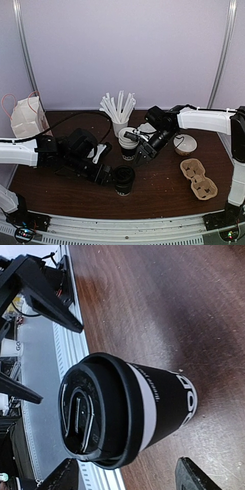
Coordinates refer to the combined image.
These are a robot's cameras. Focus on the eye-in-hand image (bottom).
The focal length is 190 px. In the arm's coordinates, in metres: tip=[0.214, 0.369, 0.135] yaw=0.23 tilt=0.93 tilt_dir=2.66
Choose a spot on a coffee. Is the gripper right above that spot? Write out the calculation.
Coffee: pixel (127, 409)
Going straight down, the gripper lands at: (209, 430)
Offset right in the image ~ -0.006 m
Offset up in the image ~ 0.032 m
Image right, in the arm's axes = (cos(yaw), sin(yaw)) = (cos(0.23), sin(0.23)) = (0.974, 0.228)
Image up, in the arm's axes = (-sin(yaw), cos(yaw)) = (-0.228, 0.974)
Move = offset right * image right + offset up * image up = -0.006 * (0.974, 0.228) + 0.032 * (-0.228, 0.974) = (-0.013, 0.030) m
Target = tip + move = (0.214, 0.369) + (-0.013, 0.030) = (0.201, 0.399) m
Distance to move = sqrt((-0.013)**2 + 0.030**2) = 0.033 m
Lined up (within 0.02 m)? 0.033 >= 0.02, so no
